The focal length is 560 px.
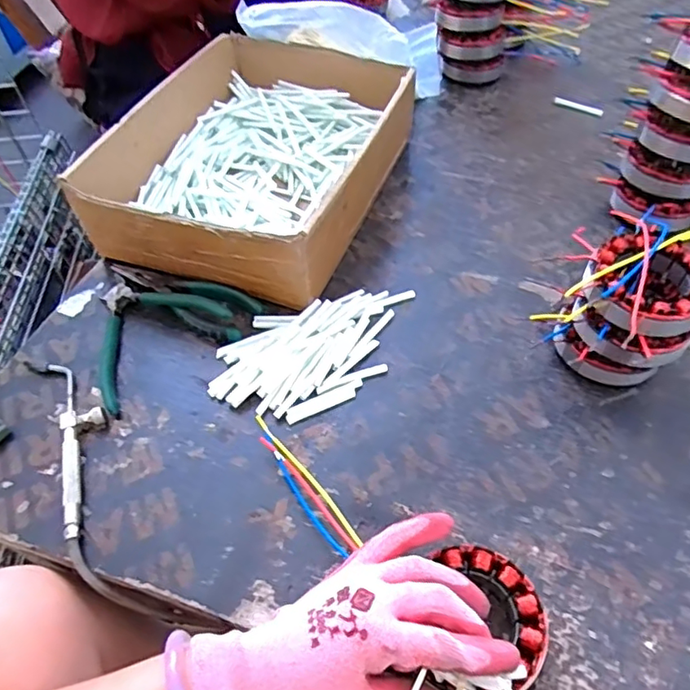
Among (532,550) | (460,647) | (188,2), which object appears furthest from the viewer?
(188,2)

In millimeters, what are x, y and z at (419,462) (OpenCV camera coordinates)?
(57, 89, 416)

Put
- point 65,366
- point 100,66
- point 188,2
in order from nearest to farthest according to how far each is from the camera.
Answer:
point 65,366, point 188,2, point 100,66

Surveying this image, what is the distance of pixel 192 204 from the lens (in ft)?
1.912

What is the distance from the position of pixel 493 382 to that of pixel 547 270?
15.2cm

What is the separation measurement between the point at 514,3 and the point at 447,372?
59.4 centimetres

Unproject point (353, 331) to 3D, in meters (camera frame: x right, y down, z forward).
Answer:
(0.008, -0.011, 0.489)

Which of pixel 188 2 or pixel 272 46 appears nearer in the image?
pixel 272 46

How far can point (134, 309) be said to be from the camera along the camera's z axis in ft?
1.693

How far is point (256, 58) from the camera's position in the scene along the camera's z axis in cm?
68.0

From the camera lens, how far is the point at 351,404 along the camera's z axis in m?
0.451

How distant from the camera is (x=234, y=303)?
1.725ft

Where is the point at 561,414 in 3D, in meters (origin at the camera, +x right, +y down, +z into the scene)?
(0.173, 0.056, 0.437)

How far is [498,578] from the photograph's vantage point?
1.104ft

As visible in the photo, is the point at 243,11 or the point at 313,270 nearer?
the point at 313,270

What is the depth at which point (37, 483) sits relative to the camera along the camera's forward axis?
0.421 m

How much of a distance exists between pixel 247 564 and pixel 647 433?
0.316 m

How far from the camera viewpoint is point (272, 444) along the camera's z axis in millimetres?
425

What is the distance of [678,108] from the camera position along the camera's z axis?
0.501 m

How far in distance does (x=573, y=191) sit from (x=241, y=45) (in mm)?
420

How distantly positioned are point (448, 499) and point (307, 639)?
0.153m

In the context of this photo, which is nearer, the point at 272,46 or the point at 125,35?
the point at 272,46

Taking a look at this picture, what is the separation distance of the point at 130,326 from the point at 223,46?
0.360m
